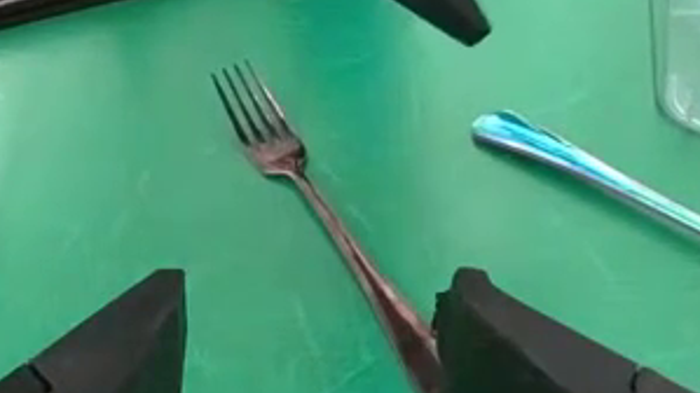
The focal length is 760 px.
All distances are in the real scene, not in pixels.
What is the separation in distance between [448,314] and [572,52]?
0.969 ft

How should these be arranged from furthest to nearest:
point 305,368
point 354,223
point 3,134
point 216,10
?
point 216,10 > point 3,134 > point 354,223 > point 305,368

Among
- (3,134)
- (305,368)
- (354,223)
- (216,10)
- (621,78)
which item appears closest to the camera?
(305,368)

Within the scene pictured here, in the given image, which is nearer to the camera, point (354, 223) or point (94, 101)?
point (354, 223)

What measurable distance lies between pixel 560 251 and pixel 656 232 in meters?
0.034

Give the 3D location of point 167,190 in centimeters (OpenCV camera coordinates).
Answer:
(-8.6, -0.3, 34.7)

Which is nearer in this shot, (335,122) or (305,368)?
(305,368)

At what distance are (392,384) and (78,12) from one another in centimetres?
35.1

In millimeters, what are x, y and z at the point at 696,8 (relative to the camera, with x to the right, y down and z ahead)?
(159, -88, 375)

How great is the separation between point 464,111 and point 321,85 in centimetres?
7.5

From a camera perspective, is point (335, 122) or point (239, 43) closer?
point (335, 122)

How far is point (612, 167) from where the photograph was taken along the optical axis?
1.008 feet

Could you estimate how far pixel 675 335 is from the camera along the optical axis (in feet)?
0.858

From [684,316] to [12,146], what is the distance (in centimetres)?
32.3

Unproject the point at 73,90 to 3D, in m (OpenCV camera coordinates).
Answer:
(-0.160, -0.062, 0.420)

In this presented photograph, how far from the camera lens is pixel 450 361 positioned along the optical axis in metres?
0.101

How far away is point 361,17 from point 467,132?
115 mm

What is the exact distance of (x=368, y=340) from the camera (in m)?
0.275

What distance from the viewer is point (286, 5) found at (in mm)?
445

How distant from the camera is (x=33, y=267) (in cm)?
32.3

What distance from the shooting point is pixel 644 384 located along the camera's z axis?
0.249 ft

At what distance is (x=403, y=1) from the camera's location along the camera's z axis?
197mm

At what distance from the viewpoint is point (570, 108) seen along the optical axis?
345mm
